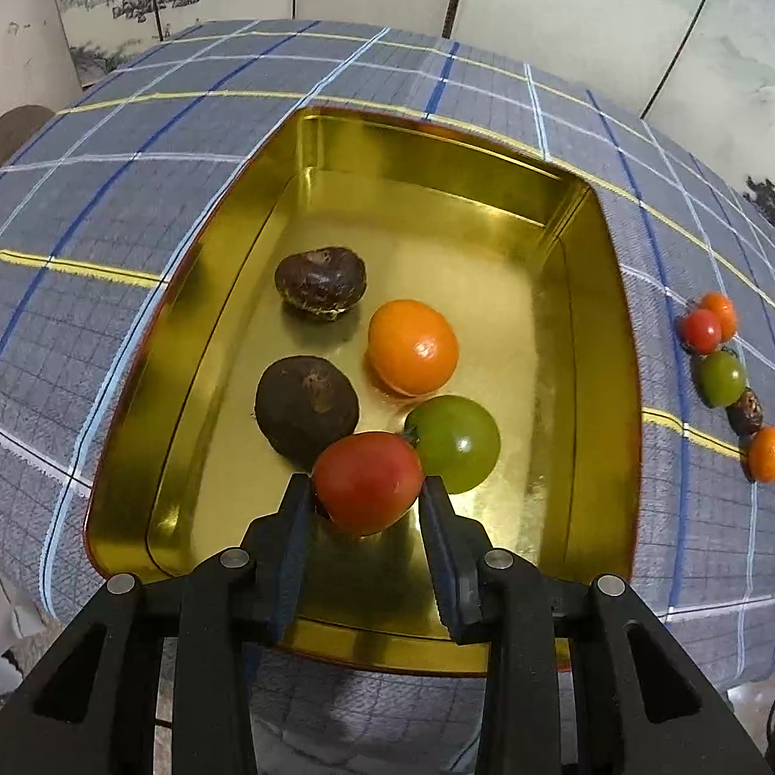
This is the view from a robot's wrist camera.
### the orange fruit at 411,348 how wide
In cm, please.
I'd put it at 3.6 cm.

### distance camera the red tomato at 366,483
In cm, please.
10.2 cm or so.

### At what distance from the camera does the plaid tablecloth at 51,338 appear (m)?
0.159 m.

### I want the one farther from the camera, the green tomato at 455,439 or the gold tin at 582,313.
I'd go with the gold tin.

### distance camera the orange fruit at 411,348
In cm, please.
Maybe 14.1 cm.

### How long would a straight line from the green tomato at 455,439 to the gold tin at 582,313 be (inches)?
Estimated: 4.4 in.

